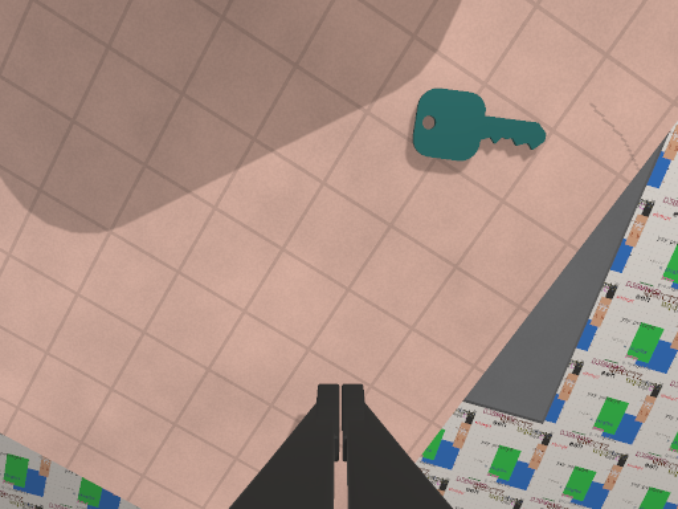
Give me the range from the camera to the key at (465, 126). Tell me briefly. 14.9 cm from the camera.
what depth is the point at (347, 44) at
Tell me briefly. Looks like 14.8 cm.
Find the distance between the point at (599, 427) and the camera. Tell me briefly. 103.0 cm.
